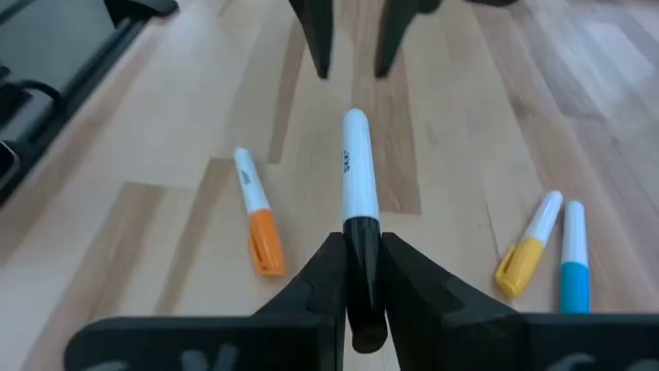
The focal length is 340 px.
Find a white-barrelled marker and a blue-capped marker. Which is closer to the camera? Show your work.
White-barrelled marker: at (355, 196), depth ≈ 11.0 cm
Blue-capped marker: at (574, 261), depth ≈ 18.2 cm
Compare the depths: 11.0 < 18.2
Closer to the camera: white-barrelled marker
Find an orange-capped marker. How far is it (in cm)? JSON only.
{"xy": [259, 229], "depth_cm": 17.4}
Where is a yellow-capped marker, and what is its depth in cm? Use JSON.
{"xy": [527, 245], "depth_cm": 18.5}
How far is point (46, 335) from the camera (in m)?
0.145
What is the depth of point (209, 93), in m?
0.250
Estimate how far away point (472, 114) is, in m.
0.265
